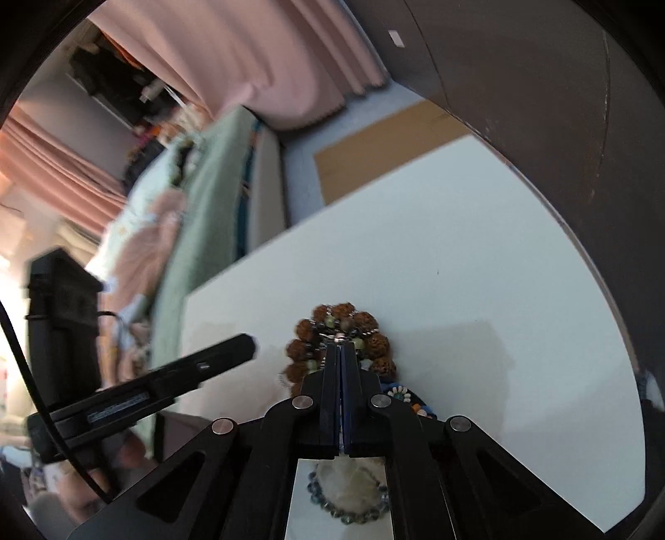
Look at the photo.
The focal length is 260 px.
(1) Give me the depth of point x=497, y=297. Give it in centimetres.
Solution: 14.0 centimetres.
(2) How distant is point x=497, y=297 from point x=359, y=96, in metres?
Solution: 1.684 metres.
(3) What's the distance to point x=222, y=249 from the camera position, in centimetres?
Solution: 49.8 centimetres.
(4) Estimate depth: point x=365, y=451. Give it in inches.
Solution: 2.5 inches.
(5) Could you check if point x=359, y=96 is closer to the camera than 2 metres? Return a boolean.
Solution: True
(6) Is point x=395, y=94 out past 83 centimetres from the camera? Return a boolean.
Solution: True
